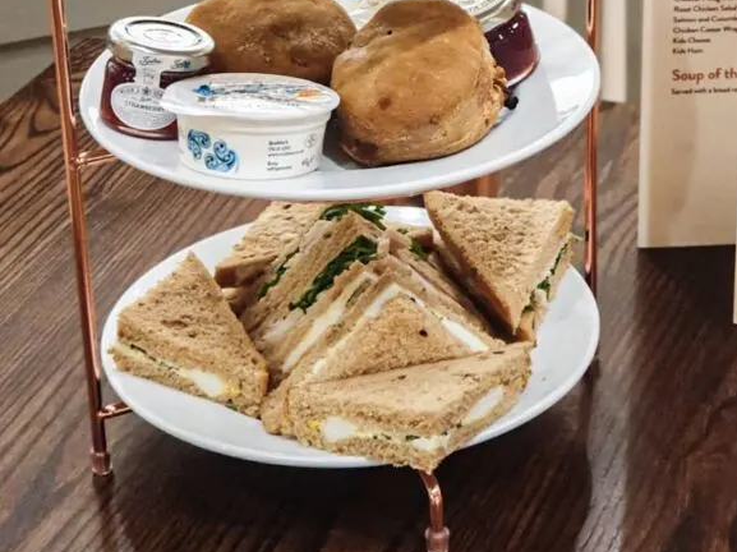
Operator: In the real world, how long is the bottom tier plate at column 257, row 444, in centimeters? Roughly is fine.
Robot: 20 cm.
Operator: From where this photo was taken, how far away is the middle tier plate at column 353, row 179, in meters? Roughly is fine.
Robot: About 0.93 m.
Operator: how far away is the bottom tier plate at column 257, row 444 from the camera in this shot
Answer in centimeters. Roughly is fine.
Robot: The camera is 96 cm from the bottom tier plate at column 257, row 444.
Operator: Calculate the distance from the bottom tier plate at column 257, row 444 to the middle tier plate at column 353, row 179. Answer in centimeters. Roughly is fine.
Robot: 12 cm or so.
